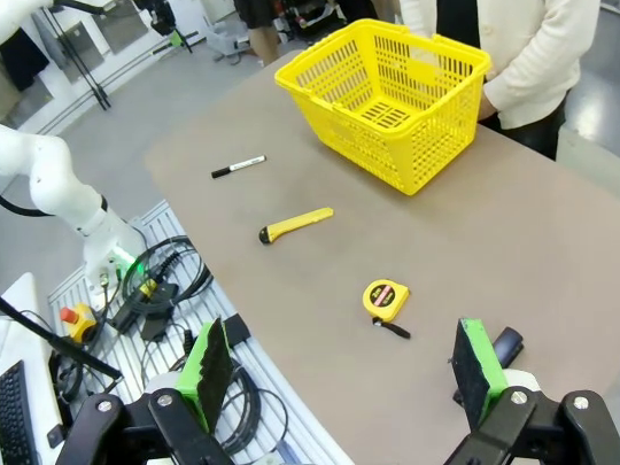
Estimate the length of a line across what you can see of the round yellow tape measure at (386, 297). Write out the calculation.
Real size ≈ 7.2 cm
Edge pixels: (386, 279), (386, 326)
Apparent size = 326 - 279 = 47 px
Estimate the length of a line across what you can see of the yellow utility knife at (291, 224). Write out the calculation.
Real size ≈ 14.1 cm
Edge pixels: (259, 238), (329, 208)
Apparent size = √((329 - 259)² + (238 - 208)²) = 76 px
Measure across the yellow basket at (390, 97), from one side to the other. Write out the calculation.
Real size ≈ 27.4 cm
Edge pixels: (344, 155), (418, 37)
Apparent size = √((418 - 344)² + (155 - 37)²) = 139 px
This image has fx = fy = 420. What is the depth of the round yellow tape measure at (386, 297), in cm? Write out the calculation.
Distance from the camera = focal length × real size / apparent size = 420 × 7.2 / 47 = 64.3 cm
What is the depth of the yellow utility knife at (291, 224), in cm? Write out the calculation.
Distance from the camera = focal length × real size / apparent size = 420 × 14.1 / 76 = 77.9 cm
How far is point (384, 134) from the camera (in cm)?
59.2
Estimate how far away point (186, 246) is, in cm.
102.6
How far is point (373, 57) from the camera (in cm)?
88.4
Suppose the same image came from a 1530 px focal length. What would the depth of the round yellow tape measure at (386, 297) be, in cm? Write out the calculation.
Distance from the camera = focal length × real size / apparent size = 1530 × 7.2 / 47 = 234.4 cm
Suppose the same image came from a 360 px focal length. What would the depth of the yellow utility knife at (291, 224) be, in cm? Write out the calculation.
Distance from the camera = focal length × real size / apparent size = 360 × 14.1 / 76 = 66.8 cm
